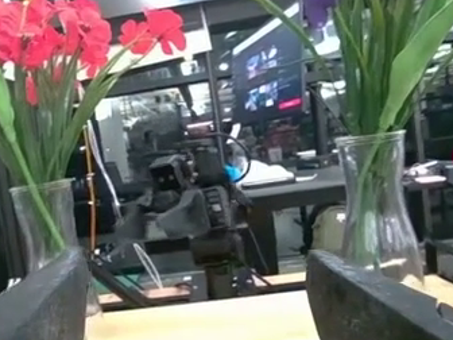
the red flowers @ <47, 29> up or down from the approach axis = up
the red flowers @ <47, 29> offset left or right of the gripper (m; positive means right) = -0.09
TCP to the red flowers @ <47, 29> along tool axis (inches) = 9
